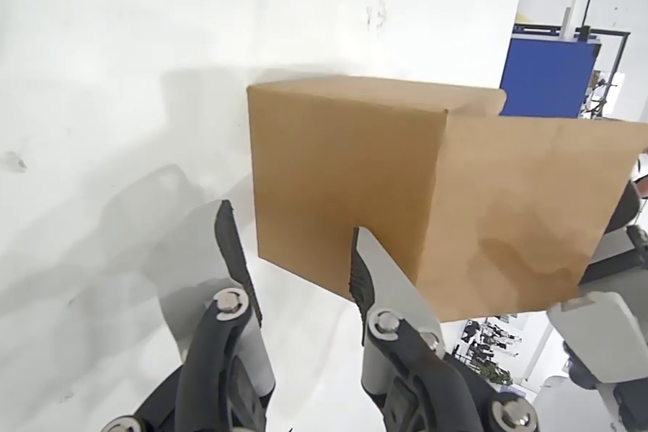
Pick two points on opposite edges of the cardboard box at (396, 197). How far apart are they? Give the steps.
Real span ≈ 14.3 cm
Edge pixels: (254, 185), (608, 217)
Span in pixels = √((608 − 254)² + (217 − 185)²) = 355 px
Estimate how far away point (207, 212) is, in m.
0.110
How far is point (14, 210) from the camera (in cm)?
8.2
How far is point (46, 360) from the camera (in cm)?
10.0
